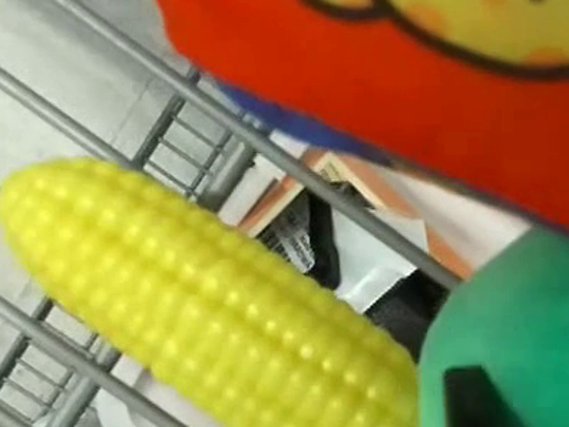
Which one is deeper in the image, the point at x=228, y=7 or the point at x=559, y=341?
The point at x=559, y=341 is further away.
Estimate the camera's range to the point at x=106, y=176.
0.202 meters from the camera.
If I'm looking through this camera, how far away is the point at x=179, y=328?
About 0.190 meters from the camera.
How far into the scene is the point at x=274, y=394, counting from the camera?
Its depth is about 0.186 meters.
